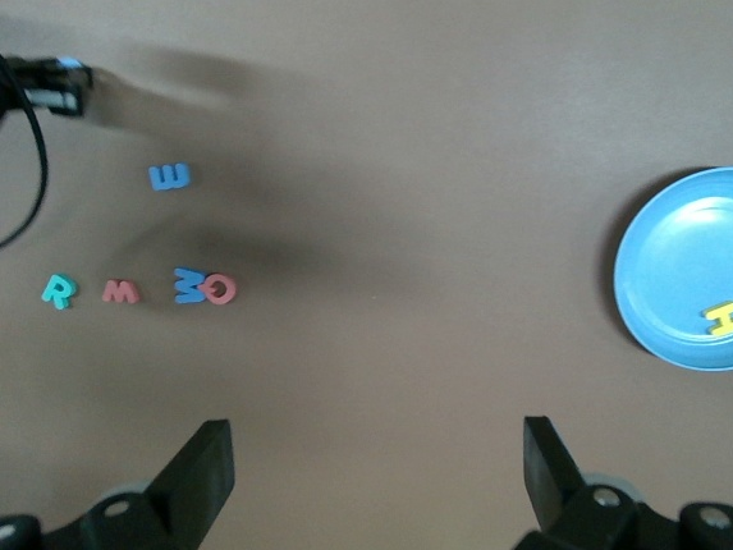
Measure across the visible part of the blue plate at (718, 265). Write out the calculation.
Physical size ≈ 19.6 cm
Edges: (716, 169), (716, 370)
Apparent size = 370 − 169 = 201 px
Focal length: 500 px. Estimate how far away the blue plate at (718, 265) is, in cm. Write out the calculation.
Depth = focal length × physical size ÷ apparent size = 500 × 19.6 ÷ 201 = 48.8 cm
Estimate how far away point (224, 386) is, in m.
0.542
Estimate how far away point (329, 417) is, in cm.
54.2
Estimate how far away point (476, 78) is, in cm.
46.3
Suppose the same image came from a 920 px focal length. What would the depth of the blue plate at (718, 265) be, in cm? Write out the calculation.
Depth = focal length × physical size ÷ apparent size = 920 × 19.6 ÷ 201 = 89.7 cm
